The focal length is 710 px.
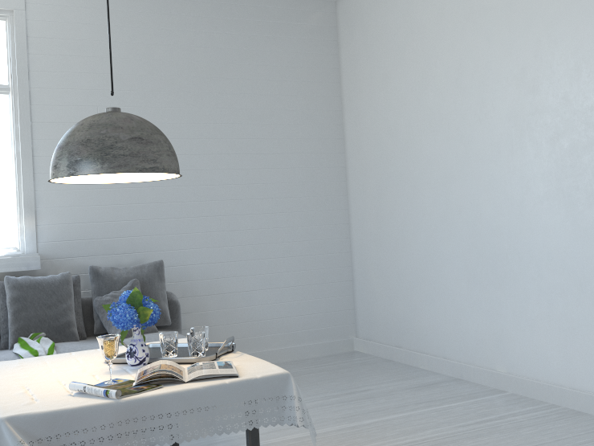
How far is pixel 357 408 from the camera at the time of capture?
16.7 ft

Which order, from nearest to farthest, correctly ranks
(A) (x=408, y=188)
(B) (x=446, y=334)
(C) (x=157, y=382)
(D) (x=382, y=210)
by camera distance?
1. (C) (x=157, y=382)
2. (B) (x=446, y=334)
3. (A) (x=408, y=188)
4. (D) (x=382, y=210)

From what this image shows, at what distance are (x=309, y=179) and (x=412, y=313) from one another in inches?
68.9

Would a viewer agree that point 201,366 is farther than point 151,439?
Yes

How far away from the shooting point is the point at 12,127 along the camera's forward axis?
613 cm

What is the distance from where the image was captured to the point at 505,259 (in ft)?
17.2

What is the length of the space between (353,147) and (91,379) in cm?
460

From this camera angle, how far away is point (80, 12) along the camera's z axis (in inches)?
250

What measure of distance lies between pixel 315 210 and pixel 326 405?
2.50 m

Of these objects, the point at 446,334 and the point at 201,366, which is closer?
the point at 201,366

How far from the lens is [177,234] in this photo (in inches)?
262

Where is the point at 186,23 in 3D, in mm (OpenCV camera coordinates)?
(-1050, -1895, 6751)

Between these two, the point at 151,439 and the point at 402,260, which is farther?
the point at 402,260

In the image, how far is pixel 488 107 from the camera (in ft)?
17.5

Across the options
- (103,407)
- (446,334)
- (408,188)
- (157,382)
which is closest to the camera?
(103,407)

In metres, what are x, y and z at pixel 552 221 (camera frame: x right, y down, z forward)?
(1.74, -0.01, 4.80)

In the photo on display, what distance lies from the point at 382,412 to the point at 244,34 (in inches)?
155

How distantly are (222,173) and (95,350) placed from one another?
3.18 m

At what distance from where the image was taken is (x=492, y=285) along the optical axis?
540 cm

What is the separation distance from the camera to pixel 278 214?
279 inches

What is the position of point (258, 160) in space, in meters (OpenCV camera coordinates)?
(-0.38, -0.62, 7.01)

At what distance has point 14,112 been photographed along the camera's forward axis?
6120 mm

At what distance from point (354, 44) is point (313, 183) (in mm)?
1458
